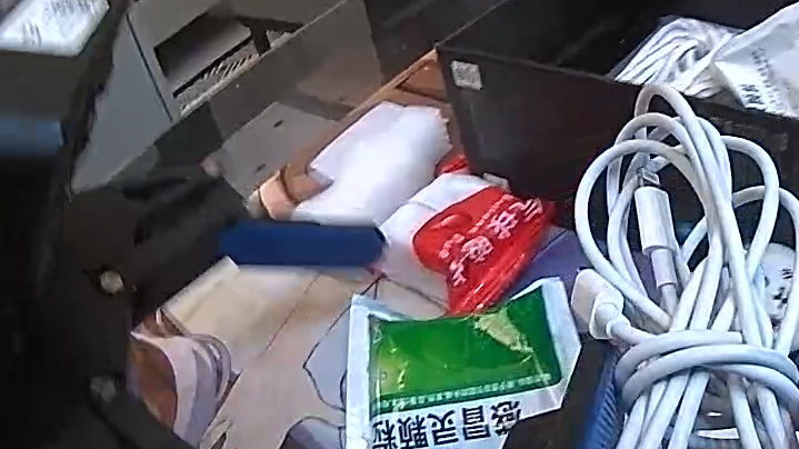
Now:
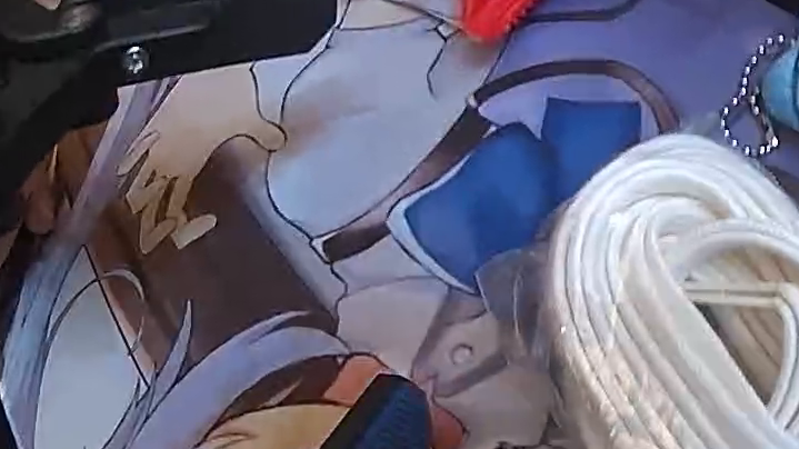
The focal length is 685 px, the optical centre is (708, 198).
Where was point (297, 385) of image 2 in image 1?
out of view
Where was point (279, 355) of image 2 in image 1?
out of view
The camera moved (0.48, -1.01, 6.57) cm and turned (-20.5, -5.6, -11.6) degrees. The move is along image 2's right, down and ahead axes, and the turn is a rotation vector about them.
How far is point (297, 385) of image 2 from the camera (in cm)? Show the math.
Same point in image 1: out of view, so can't triangulate
Depth by eye ≈ 12.2 cm
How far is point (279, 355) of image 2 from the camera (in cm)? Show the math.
Same point in image 1: out of view, so can't triangulate
Depth by eye ≈ 12.5 cm
